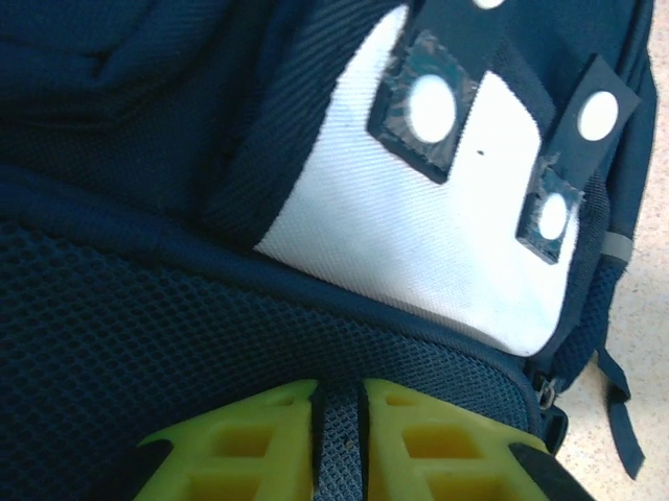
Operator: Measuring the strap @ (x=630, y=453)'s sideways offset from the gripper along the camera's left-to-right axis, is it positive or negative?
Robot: positive
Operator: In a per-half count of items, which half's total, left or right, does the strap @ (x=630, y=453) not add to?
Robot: left
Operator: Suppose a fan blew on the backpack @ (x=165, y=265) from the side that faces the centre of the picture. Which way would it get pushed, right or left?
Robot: left
